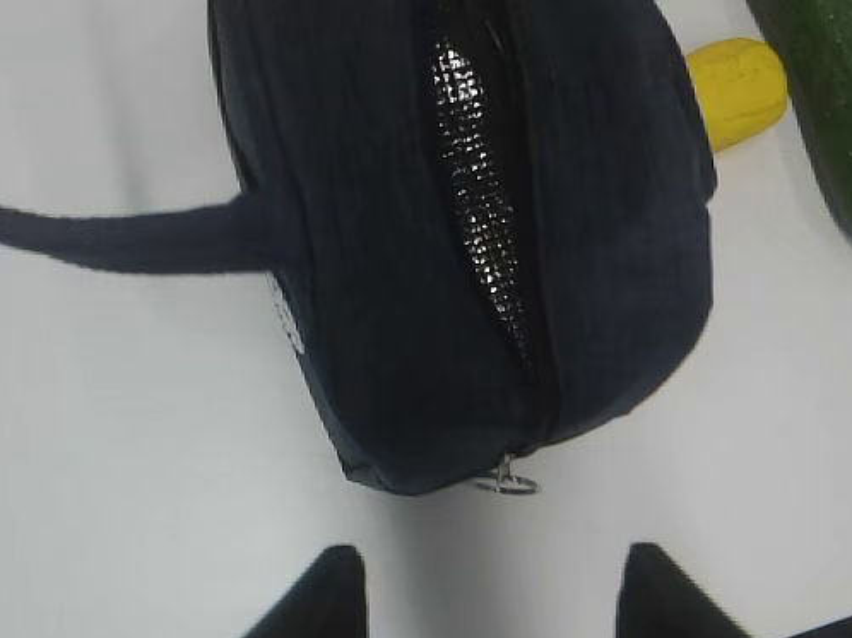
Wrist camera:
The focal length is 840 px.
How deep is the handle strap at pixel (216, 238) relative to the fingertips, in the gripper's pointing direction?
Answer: Estimated 113 millimetres.
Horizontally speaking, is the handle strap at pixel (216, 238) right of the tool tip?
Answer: No
